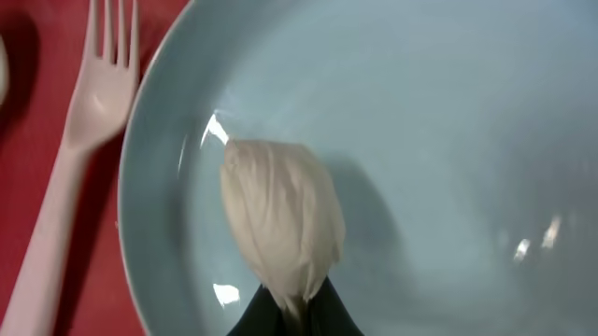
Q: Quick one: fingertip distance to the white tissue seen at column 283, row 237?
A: My estimate: 2.7 cm.
